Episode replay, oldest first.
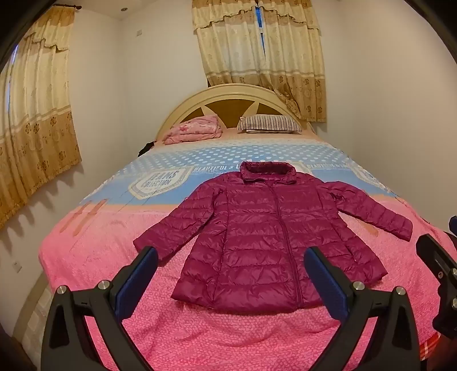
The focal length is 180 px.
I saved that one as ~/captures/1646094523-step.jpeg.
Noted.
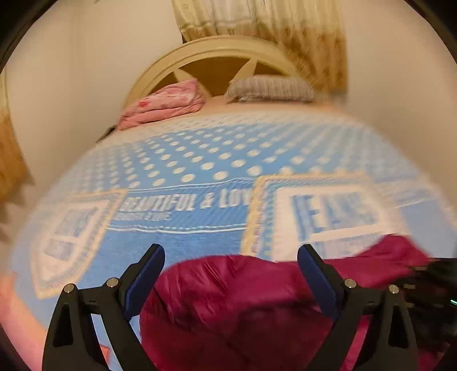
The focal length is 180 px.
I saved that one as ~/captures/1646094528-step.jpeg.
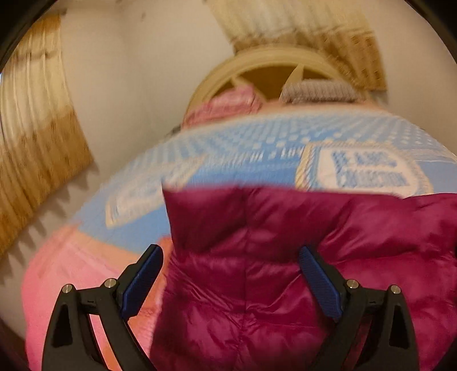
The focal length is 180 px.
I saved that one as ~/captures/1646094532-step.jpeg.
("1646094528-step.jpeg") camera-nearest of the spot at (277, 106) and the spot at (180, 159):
The spot at (180, 159)
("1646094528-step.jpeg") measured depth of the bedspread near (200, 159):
46 centimetres
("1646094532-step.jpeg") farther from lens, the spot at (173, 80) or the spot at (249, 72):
The spot at (173, 80)
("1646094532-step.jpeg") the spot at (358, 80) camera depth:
95 centimetres
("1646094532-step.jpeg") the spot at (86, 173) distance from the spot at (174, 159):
122 centimetres
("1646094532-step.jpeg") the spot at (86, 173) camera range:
119 centimetres
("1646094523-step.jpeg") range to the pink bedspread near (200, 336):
24 centimetres
